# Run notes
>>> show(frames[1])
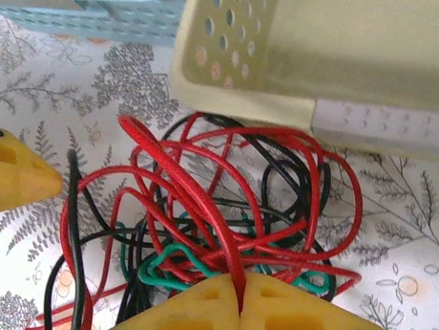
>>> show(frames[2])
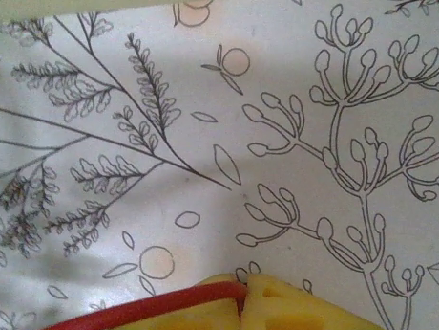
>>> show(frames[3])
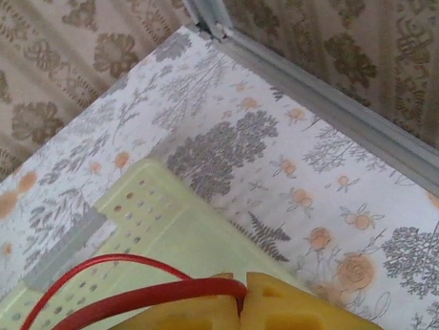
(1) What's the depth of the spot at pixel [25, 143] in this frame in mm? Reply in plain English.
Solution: The z-distance from the camera to the spot at pixel [25, 143] is 522 mm.
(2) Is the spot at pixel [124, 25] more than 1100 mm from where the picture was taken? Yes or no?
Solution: No.
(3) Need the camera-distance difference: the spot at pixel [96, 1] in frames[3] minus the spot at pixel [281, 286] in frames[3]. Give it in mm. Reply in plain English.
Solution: With the spot at pixel [281, 286] in frames[3] set to zero depth, the spot at pixel [96, 1] in frames[3] sits at 383 mm.
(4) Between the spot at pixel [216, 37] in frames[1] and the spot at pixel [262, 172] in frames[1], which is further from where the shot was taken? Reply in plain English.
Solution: Of the spot at pixel [262, 172] in frames[1] and the spot at pixel [216, 37] in frames[1], the camera is farther from the spot at pixel [262, 172] in frames[1].
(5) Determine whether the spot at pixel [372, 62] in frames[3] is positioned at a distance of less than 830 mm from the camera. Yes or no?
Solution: Yes.
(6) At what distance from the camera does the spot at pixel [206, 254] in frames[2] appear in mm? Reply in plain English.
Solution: From the lens, the spot at pixel [206, 254] in frames[2] is about 96 mm away.
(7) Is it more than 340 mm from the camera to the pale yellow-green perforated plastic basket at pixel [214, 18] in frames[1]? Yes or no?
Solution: No.
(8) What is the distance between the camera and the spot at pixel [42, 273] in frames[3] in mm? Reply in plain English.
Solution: From the lens, the spot at pixel [42, 273] in frames[3] is about 305 mm away.
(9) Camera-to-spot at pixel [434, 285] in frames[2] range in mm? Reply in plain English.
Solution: By my estimate, the spot at pixel [434, 285] in frames[2] is 92 mm from the camera.
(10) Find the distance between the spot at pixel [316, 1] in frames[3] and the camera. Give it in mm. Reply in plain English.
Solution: The scene depth at the spot at pixel [316, 1] in frames[3] is 343 mm.
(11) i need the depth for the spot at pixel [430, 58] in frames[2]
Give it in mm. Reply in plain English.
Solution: The range from the camera to the spot at pixel [430, 58] in frames[2] is 89 mm.
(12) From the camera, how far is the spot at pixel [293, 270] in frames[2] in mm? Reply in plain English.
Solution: The camera's distance to the spot at pixel [293, 270] in frames[2] comes out to 95 mm.
